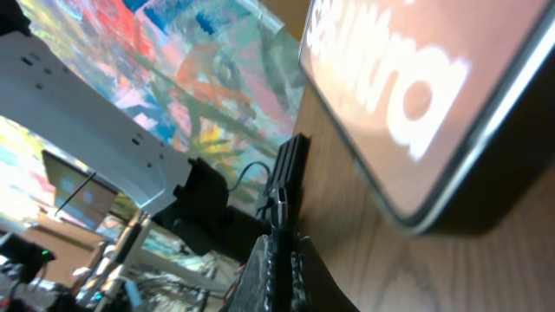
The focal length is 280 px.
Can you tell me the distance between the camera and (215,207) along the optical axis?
0.331m

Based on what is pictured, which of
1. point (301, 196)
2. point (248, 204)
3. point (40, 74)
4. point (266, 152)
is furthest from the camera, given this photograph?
point (248, 204)

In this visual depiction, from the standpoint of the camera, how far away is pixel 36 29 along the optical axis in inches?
39.80

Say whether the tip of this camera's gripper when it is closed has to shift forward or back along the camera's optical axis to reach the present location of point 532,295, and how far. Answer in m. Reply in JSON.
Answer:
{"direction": "forward", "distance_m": 0.063}

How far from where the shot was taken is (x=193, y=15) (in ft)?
2.614

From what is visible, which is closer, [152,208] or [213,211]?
[152,208]

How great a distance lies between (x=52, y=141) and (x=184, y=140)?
1.090 metres

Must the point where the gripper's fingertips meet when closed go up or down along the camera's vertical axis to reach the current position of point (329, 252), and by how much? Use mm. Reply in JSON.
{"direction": "down", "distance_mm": 72}

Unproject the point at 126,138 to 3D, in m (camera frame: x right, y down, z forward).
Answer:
(-0.142, -0.016, 0.268)

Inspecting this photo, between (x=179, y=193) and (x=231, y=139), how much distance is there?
0.906 meters

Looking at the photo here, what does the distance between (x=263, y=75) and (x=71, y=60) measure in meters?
0.788

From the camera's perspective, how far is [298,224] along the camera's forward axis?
0.385 meters

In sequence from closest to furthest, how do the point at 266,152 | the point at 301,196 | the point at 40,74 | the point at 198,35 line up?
the point at 40,74
the point at 301,196
the point at 198,35
the point at 266,152

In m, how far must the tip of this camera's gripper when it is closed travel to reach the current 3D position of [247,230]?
0.273

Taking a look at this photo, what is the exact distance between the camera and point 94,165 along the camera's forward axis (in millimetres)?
261

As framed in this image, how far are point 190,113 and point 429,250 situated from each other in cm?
106.0

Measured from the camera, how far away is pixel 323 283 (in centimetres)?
6.2

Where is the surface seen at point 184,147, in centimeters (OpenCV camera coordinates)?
(-43.2, -3.4, 134.3)

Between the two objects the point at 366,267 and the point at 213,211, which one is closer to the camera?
the point at 366,267

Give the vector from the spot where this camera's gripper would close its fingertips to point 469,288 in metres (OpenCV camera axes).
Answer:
(0.128, 0.053, 0.088)

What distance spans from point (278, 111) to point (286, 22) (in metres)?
0.328

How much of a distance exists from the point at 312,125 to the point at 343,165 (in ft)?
0.522

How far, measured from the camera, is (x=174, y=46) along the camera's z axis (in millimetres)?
900

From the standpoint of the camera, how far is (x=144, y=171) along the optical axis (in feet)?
0.904

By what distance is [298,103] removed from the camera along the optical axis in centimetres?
93.9

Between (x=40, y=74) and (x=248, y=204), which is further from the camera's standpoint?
(x=248, y=204)

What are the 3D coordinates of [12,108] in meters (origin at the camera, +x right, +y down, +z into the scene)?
(-0.209, -0.037, 0.222)
